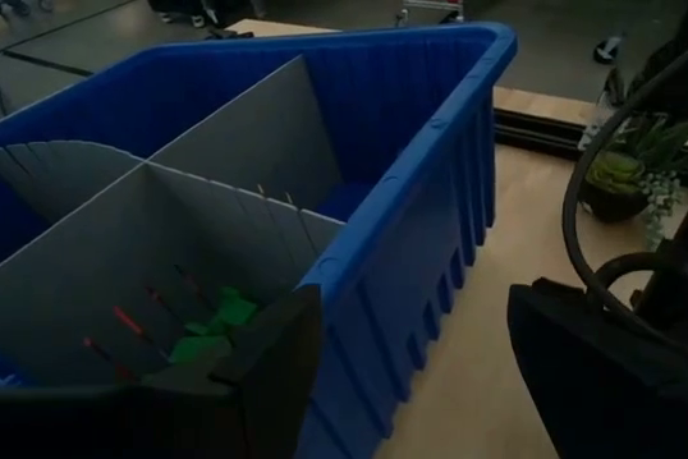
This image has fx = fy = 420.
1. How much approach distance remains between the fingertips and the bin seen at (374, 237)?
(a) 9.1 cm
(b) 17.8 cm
(a)
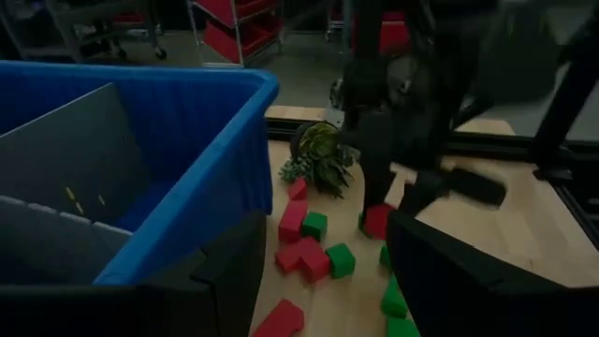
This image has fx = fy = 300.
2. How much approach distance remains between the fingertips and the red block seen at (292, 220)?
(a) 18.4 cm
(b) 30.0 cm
(b)
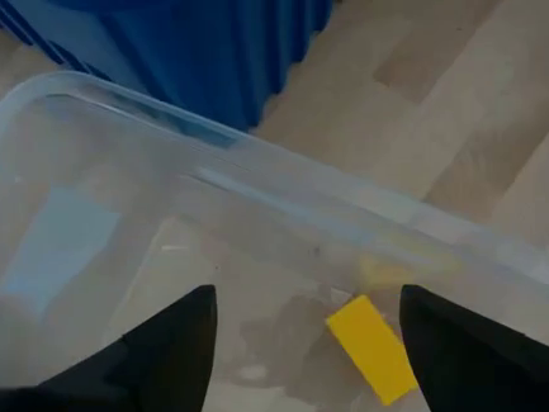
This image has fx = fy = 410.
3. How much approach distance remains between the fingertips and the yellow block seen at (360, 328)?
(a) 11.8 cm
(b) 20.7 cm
(a)
